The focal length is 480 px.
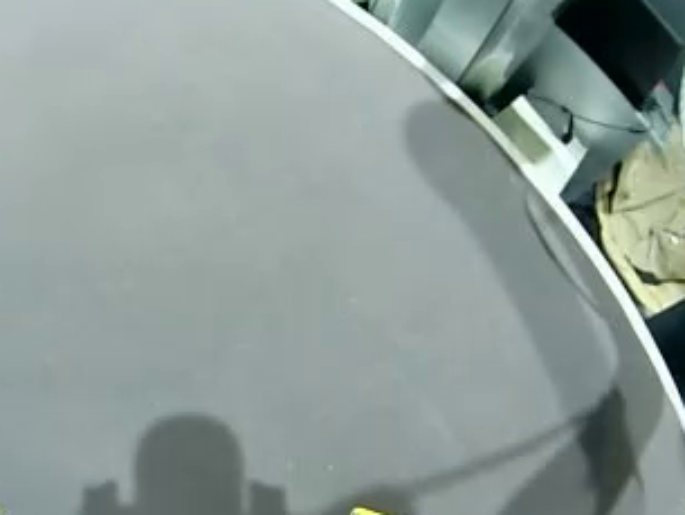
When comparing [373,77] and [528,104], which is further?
[528,104]

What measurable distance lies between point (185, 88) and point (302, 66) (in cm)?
13.2

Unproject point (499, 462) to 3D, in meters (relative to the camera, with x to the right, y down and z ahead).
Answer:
(0.142, 0.159, 0.360)

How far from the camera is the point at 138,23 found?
1.445ft

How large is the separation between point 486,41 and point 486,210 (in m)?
0.50

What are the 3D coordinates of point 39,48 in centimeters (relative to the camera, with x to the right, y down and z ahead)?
(-28.4, -23.3, 38.4)

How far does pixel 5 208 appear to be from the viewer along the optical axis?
0.30m

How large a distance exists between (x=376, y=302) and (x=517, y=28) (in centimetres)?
67.4

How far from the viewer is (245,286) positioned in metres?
0.34

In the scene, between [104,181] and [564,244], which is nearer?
[104,181]

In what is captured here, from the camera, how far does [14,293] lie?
0.898 feet

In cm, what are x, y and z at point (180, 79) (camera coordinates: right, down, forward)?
(-14.1, -17.5, 41.6)

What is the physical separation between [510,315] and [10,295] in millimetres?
422

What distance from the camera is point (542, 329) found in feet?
1.45

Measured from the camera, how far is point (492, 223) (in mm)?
475

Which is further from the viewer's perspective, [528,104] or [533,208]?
[528,104]

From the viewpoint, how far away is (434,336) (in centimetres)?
38.5

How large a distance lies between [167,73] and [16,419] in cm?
33.8

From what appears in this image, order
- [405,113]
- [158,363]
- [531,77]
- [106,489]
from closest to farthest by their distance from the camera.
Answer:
[106,489], [158,363], [405,113], [531,77]

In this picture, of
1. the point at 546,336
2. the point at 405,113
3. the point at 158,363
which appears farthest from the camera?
the point at 405,113

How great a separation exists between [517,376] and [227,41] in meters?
0.43

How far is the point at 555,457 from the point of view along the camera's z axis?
0.39 meters

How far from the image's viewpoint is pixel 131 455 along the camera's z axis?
0.849 ft
